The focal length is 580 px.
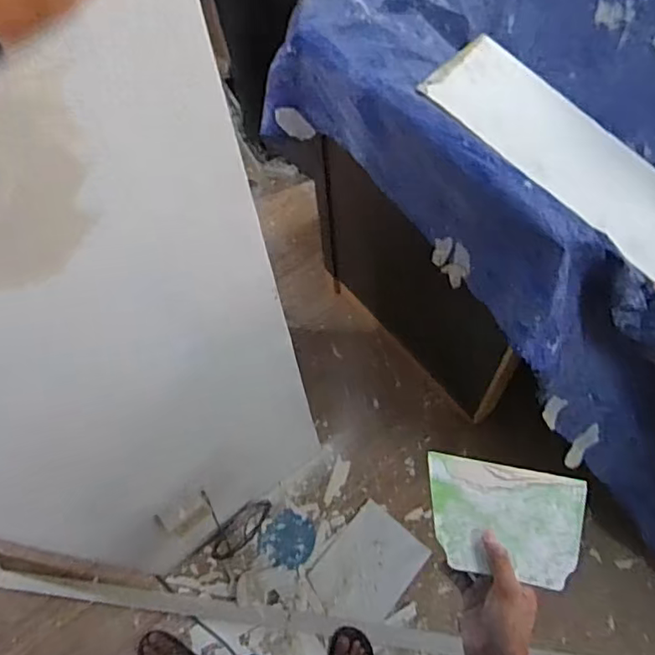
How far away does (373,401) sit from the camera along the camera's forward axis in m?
1.712

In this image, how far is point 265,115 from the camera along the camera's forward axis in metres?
1.242

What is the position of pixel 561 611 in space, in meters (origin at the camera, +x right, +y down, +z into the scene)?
(0.621, 0.752, 1.528)

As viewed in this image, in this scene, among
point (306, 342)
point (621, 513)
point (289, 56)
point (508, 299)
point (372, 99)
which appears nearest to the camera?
point (508, 299)

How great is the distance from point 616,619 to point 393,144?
1.320 meters

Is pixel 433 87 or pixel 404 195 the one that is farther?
pixel 404 195

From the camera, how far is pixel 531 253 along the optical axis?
2.828 feet

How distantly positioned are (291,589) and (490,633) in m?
1.062

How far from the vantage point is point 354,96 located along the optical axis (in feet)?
3.476

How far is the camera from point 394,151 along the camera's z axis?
41.50 inches

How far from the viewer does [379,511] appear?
159.2 centimetres

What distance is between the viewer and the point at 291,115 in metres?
1.230

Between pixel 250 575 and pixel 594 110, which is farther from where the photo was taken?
pixel 250 575

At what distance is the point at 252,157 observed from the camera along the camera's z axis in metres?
2.208

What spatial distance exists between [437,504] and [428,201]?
0.606m

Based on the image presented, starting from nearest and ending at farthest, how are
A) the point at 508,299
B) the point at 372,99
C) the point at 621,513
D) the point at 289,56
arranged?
the point at 508,299, the point at 372,99, the point at 289,56, the point at 621,513

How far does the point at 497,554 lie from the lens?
567 mm

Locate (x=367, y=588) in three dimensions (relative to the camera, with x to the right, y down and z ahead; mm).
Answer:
(104, 682, 1504)

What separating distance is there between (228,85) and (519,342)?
1.586 metres

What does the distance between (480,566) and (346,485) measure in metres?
1.090

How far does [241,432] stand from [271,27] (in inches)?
44.15

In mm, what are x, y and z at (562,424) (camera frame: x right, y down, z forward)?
(490, 202, 1200)

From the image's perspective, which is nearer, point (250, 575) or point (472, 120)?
point (472, 120)
